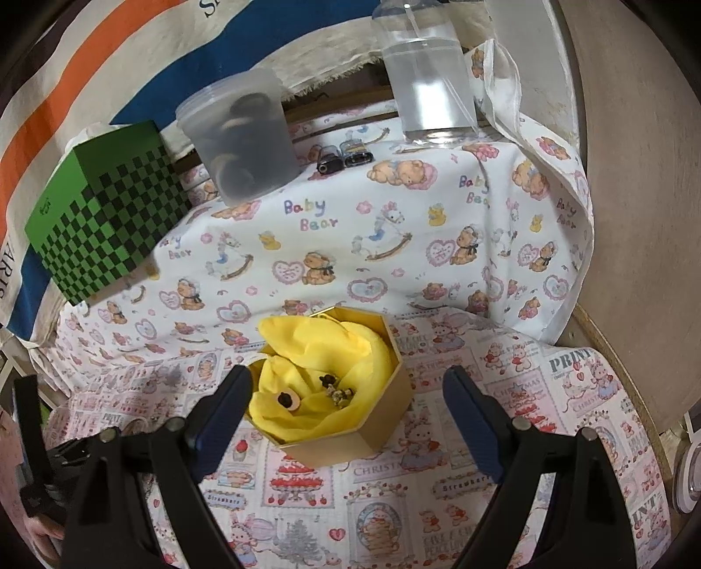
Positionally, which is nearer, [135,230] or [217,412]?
[217,412]

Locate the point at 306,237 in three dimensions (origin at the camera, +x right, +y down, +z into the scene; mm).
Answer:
(-32, -44, 199)

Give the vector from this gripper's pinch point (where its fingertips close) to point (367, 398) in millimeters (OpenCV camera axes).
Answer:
(10, 28, 29)

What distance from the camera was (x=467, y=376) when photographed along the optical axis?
0.312ft

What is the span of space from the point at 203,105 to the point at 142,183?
0.371 feet

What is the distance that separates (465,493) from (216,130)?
0.309m

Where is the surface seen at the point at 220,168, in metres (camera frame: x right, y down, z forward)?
(-0.105, -0.104, 0.184)

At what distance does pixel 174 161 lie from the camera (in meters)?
0.241

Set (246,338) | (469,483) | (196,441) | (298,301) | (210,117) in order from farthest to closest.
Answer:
(246,338)
(298,301)
(210,117)
(469,483)
(196,441)

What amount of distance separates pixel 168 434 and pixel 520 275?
11.60 inches

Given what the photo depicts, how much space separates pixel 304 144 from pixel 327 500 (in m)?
0.320

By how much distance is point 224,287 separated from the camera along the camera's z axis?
230 mm

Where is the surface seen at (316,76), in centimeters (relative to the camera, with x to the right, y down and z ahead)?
(-3.0, -19.9, 18.2)

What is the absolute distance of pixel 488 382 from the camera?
0.182 m

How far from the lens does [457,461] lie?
0.457 feet

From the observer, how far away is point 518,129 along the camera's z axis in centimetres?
14.6

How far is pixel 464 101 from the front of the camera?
0.551 feet

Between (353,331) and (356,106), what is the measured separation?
235mm

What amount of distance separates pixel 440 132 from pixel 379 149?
61mm

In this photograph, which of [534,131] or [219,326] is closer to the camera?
[534,131]

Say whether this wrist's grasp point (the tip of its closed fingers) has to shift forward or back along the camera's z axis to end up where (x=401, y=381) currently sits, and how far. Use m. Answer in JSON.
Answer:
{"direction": "forward", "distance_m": 0.031}

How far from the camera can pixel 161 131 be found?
209mm

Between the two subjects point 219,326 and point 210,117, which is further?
point 219,326

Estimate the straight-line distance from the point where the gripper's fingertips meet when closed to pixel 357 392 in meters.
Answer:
0.055

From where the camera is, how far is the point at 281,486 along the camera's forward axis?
0.499ft

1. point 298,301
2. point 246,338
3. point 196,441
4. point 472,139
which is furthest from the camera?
point 246,338

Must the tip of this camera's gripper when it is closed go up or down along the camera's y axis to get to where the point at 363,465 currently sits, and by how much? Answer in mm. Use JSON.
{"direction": "down", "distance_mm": 77}
